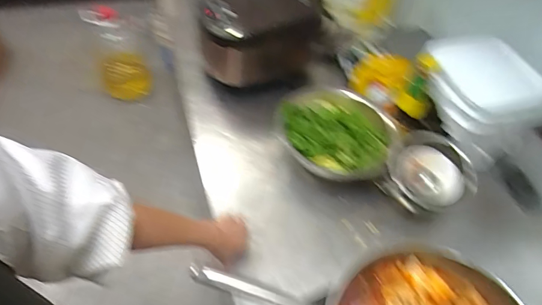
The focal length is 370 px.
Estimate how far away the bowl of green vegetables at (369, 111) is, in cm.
95.3
